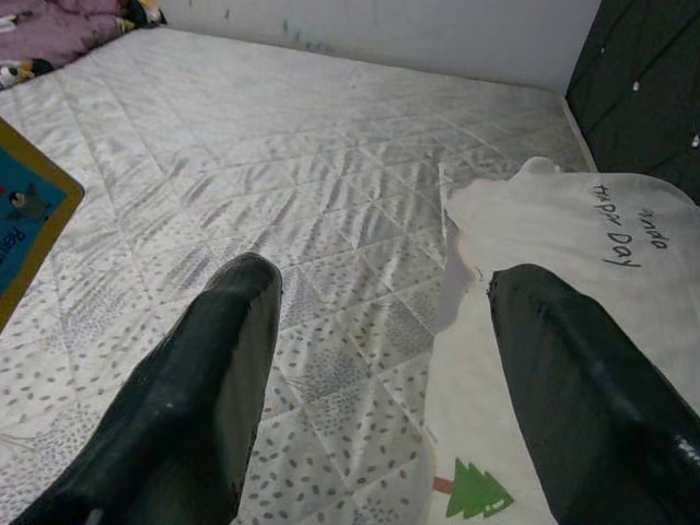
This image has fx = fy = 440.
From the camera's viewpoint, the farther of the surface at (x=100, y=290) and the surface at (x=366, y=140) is the surface at (x=366, y=140).
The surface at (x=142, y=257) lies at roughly 61.4 centimetres from the camera.
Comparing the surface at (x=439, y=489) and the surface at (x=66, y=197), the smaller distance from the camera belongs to the surface at (x=66, y=197).
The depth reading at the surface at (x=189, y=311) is 7.2 centimetres.
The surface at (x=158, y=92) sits 103.7 centimetres from the camera.
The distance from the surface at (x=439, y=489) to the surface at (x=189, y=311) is 31.9 centimetres.
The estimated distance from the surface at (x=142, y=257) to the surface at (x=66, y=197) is 35.9 centimetres.
